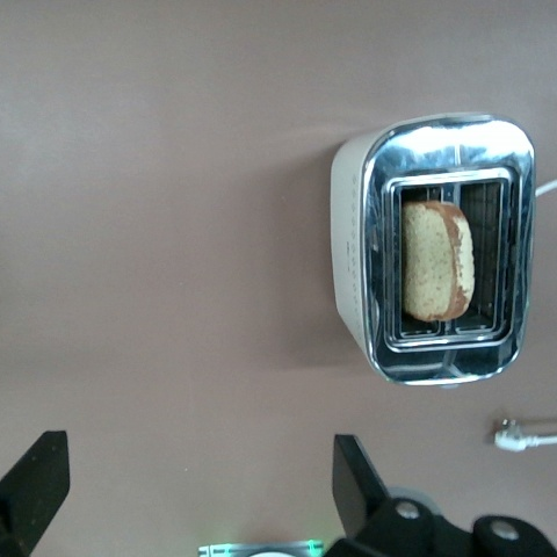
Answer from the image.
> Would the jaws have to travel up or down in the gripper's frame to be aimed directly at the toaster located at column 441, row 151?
up
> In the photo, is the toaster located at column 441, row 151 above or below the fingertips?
above
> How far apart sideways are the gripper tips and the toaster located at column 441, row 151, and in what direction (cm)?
right by 18.8
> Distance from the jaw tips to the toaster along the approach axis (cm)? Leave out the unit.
23.2
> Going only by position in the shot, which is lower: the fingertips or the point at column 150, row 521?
the point at column 150, row 521
